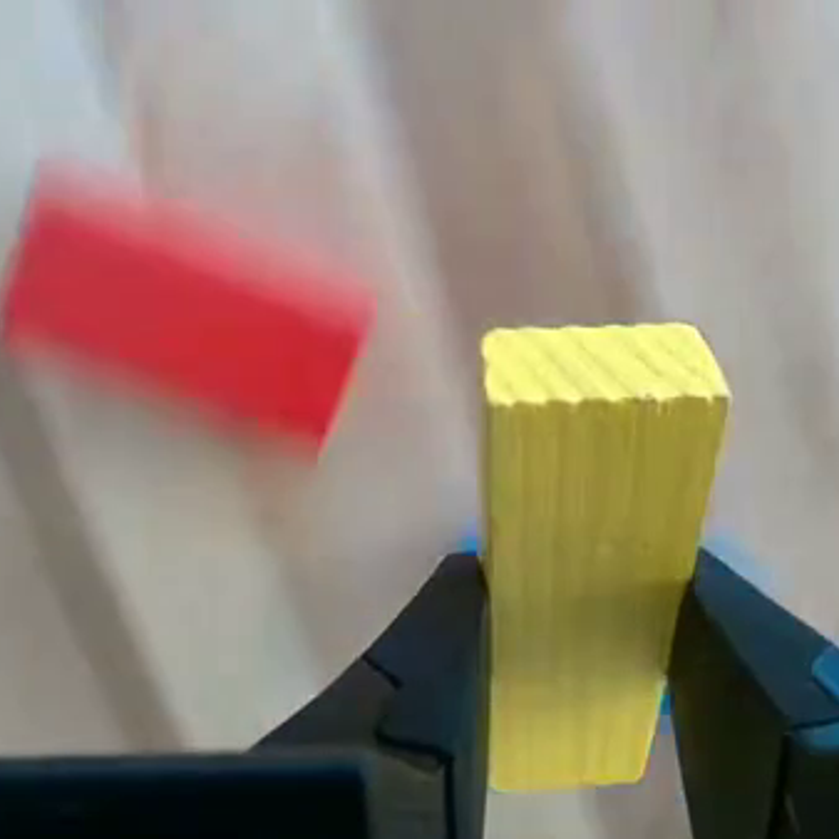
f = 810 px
How wide does the yellow block measure (meters)?
0.023
